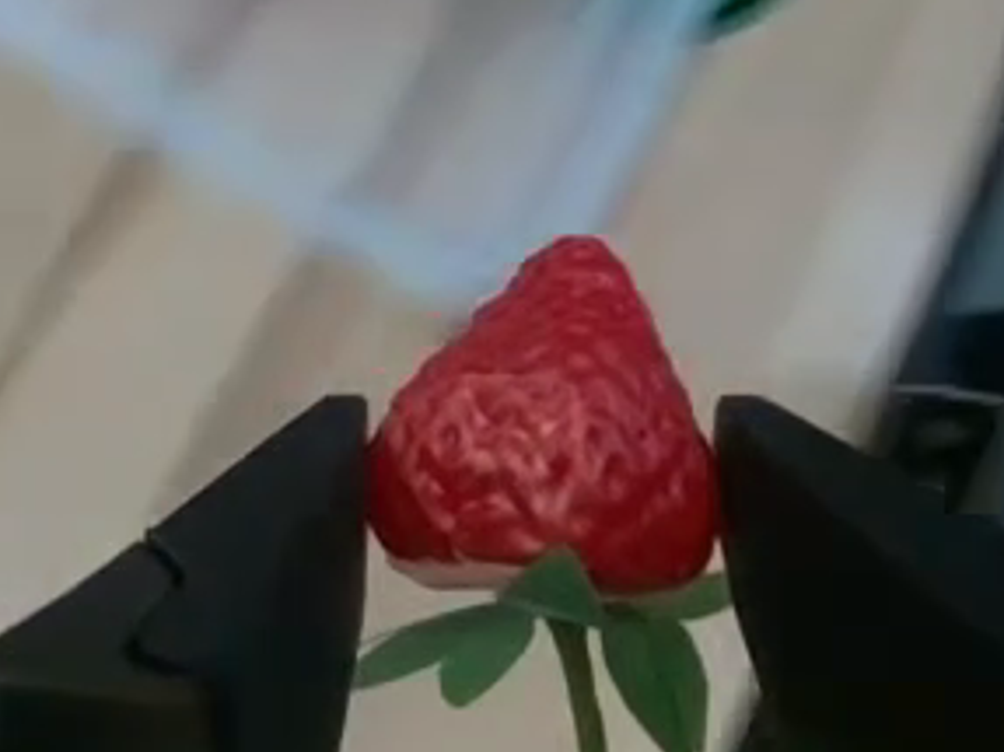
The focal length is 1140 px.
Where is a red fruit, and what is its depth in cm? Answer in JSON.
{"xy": [536, 445], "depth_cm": 9.4}
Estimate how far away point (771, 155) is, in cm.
33.9
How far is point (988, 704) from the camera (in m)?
0.062
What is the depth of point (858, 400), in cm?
35.1
